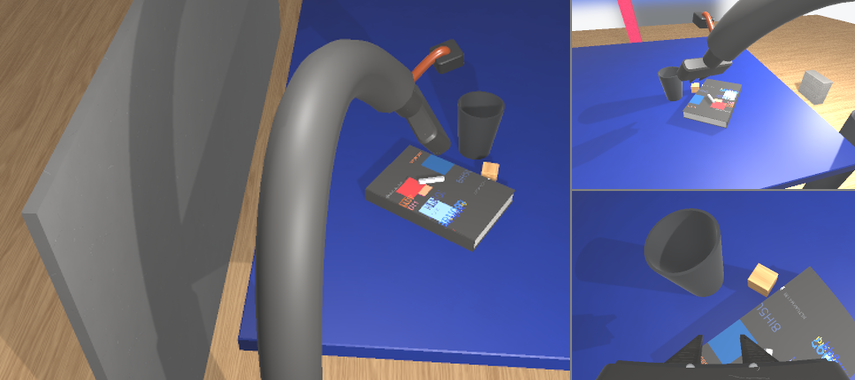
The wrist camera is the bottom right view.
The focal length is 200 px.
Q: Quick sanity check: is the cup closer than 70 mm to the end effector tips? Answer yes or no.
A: No.
